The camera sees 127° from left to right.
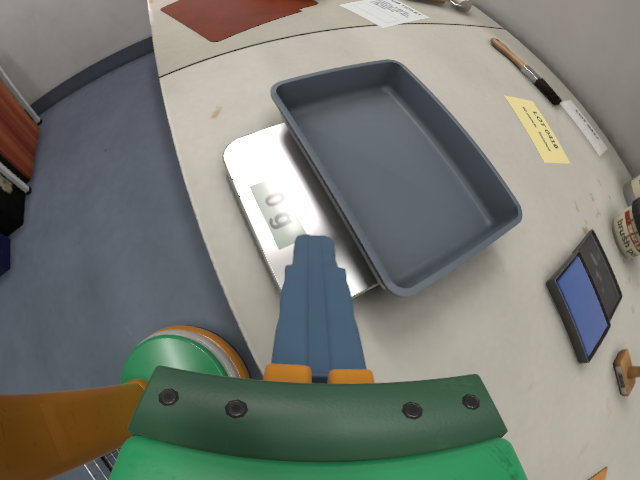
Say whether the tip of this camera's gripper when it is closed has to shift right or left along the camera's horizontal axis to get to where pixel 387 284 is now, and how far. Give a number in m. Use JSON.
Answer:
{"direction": "right", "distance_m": 0.045}

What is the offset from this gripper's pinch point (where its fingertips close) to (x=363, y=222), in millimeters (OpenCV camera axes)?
(37, -18, 53)

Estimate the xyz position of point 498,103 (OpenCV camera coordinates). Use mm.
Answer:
(260, -199, 332)

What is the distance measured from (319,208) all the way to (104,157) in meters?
1.423

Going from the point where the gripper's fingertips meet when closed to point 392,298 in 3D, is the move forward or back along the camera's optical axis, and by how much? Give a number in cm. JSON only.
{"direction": "forward", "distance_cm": 5.4}

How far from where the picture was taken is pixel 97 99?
1246mm

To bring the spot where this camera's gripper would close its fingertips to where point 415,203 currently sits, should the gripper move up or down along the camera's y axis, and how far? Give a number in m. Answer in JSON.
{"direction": "up", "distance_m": 0.035}

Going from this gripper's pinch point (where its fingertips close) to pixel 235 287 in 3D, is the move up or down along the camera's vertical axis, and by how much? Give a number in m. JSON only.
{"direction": "down", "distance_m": 0.032}

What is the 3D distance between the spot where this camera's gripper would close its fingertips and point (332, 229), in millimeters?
54

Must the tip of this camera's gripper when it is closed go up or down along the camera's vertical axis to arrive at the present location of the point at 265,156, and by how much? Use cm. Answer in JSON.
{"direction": "up", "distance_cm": 7.6}

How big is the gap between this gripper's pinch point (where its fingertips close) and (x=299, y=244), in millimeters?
19

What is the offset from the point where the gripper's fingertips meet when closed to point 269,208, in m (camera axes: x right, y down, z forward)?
(-0.035, -0.029, 0.052)

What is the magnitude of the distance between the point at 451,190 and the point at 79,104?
2.078 meters

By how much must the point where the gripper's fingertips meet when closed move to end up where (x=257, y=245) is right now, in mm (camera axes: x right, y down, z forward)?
(-46, 0, 60)

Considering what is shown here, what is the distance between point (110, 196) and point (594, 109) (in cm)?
166.1

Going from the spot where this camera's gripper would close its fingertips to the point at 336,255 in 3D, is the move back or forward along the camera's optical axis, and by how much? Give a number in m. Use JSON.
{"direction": "forward", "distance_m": 0.044}

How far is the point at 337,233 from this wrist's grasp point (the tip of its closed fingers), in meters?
0.054

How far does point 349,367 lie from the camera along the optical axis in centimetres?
7.6

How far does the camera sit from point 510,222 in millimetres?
196

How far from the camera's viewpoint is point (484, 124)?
0.309 m
